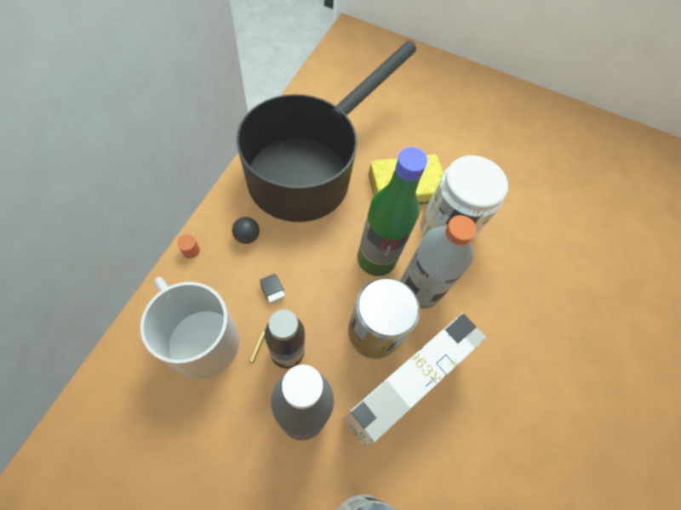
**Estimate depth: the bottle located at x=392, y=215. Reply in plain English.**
Along the camera's viewing axis, the bottle located at x=392, y=215 is 476 millimetres out.

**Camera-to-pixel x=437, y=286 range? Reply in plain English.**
Pixel x=437, y=286 sits 521 millimetres from the camera.

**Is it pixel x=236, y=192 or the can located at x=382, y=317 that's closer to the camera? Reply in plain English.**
Between pixel x=236, y=192 and the can located at x=382, y=317, the one more in the foreground is the can located at x=382, y=317.

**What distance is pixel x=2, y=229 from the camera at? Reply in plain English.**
The camera is separated from pixel x=2, y=229 by 677 millimetres.

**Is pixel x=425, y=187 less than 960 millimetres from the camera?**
yes

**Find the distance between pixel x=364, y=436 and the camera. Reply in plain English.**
Seen from the camera, pixel x=364, y=436 lies at a depth of 453 millimetres.

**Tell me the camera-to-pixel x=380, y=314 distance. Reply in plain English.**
The estimated depth of pixel x=380, y=314 from the camera is 473 millimetres.

